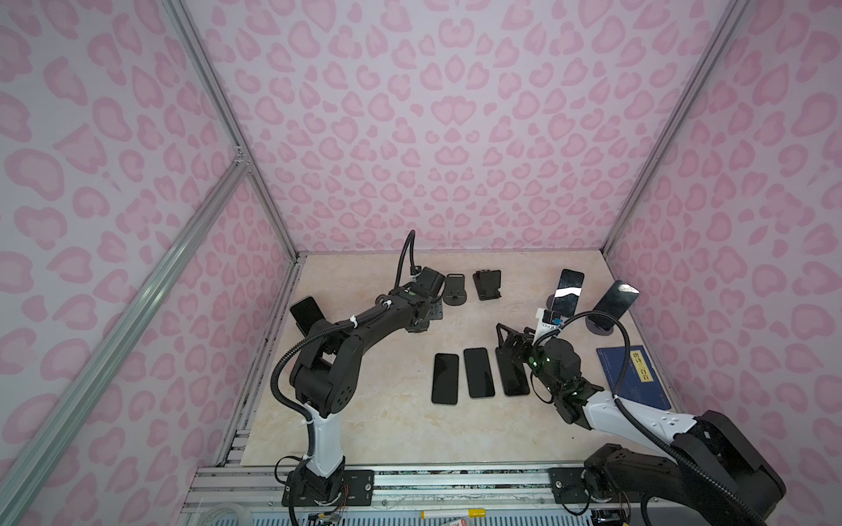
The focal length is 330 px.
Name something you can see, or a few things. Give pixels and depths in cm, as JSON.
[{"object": "black phone", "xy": [616, 300], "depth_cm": 94.2}, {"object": "black phone on folding stand", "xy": [512, 370], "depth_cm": 102.2}, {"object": "black phone", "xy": [479, 370], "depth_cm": 92.9}, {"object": "round stand", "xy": [594, 328], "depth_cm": 102.6}, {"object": "black phone", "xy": [568, 289], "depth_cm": 102.7}]
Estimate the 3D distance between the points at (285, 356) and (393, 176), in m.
0.725
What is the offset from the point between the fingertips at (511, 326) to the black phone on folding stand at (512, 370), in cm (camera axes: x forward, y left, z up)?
16.0, -4.1, -15.9
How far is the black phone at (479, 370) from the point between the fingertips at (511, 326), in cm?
16.7
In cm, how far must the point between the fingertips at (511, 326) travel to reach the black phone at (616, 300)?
33.7
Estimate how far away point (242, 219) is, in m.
0.965
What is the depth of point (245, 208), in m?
0.972
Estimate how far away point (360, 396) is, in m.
0.888
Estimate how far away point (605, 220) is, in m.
1.174
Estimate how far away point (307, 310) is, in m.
0.897
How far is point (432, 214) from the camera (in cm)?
113.6
